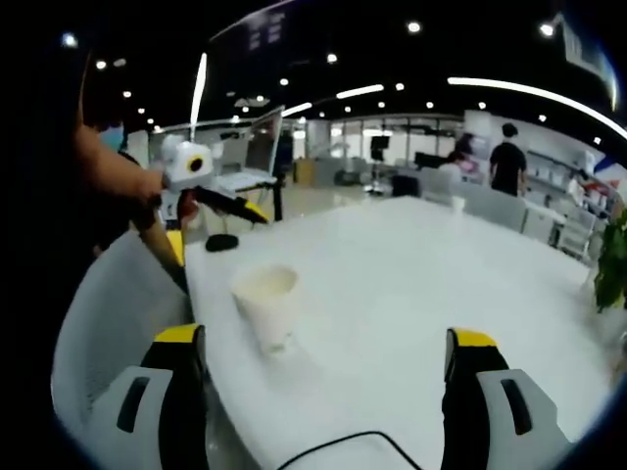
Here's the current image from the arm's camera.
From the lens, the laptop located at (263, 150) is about 73.0cm away.
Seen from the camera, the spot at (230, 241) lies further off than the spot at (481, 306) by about 25.1cm.
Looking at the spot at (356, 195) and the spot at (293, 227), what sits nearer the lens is the spot at (293, 227).
